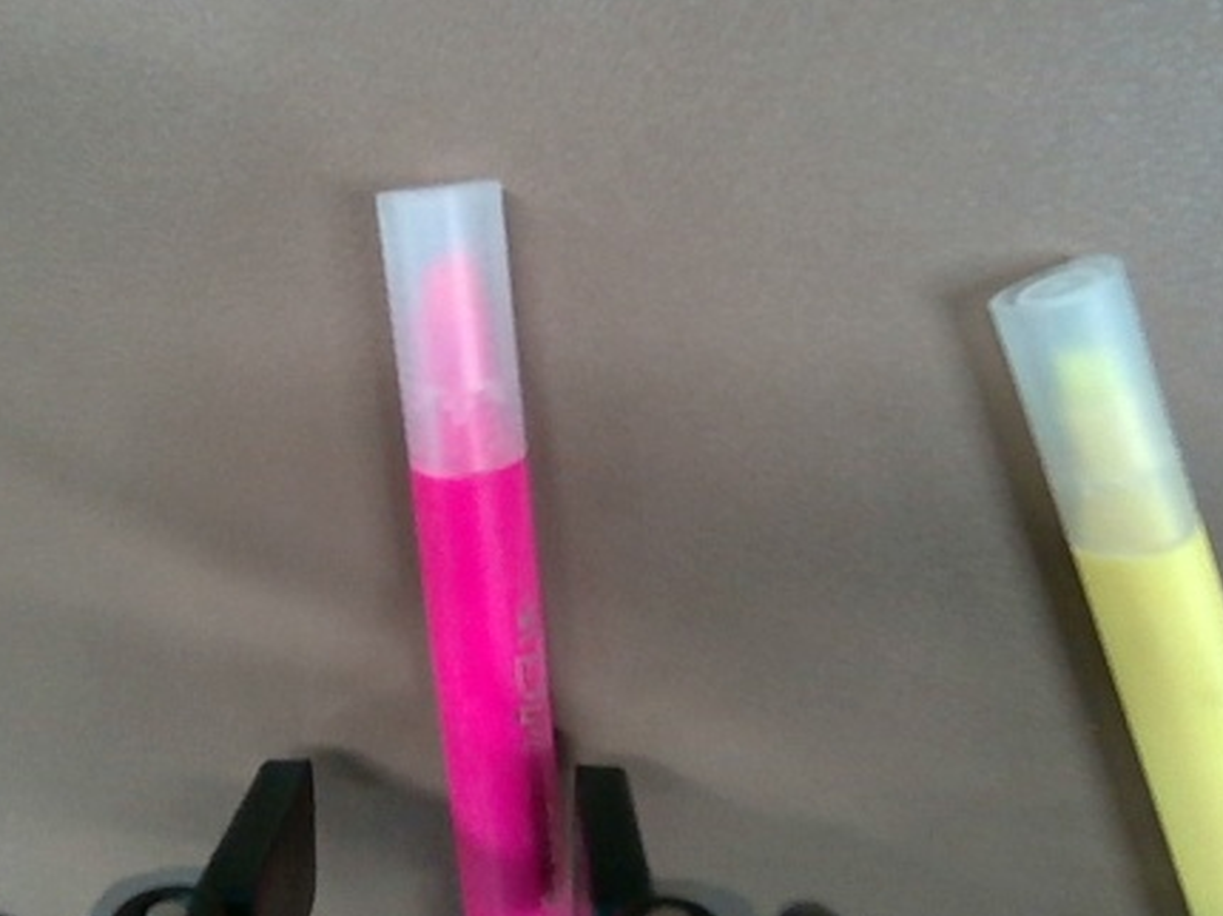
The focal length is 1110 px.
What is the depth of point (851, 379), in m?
0.14
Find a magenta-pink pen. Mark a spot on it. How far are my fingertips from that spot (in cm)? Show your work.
Where the fingertips would meet: at (401, 840), depth ~ 16.4 cm
Magenta-pink pen: at (445, 234), depth ~ 12.5 cm
Forward = object depth - fingertip depth = 12.5 - 16.4 = -3.9 cm
Right of the fingertips ~ 0.8 cm
Down from the fingertips ~ -8.3 cm
Total distance = sqrt(forward**2 + right**2 + down**2) = sqrt((-3.9)**2 + 0.8**2 + (-8.3)**2) = 9.2 cm
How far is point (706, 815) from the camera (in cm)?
15.4
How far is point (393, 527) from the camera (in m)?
0.14
